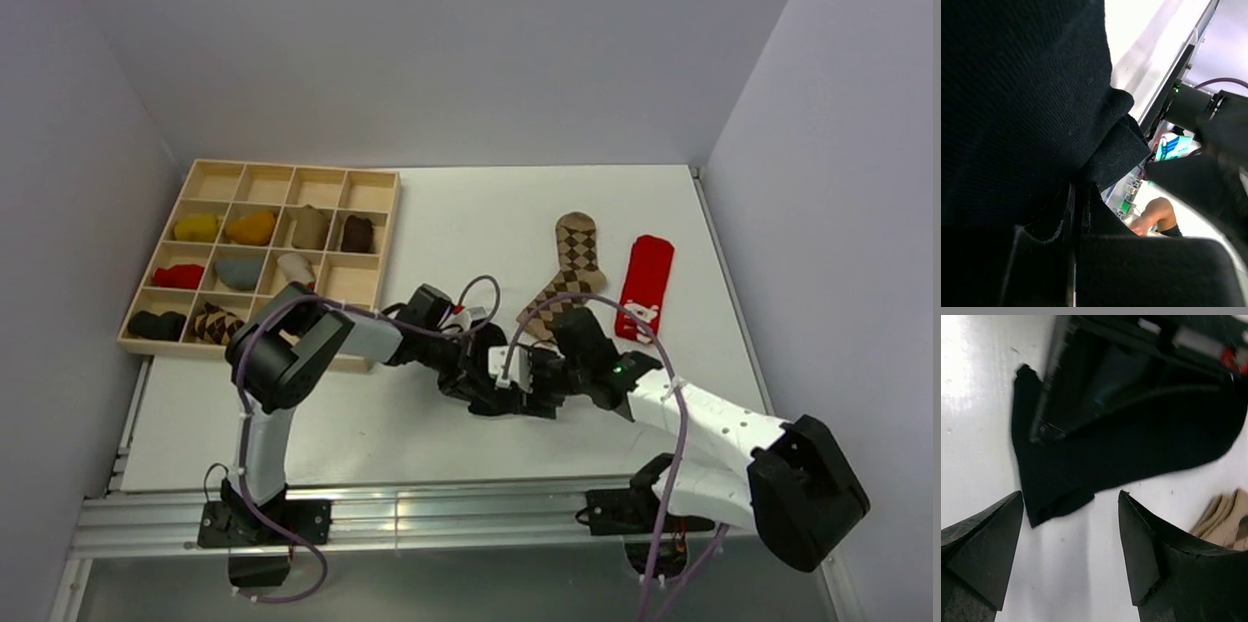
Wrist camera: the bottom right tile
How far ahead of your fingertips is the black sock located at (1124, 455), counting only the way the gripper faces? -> 6 cm
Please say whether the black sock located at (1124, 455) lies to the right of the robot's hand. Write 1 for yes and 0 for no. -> 1
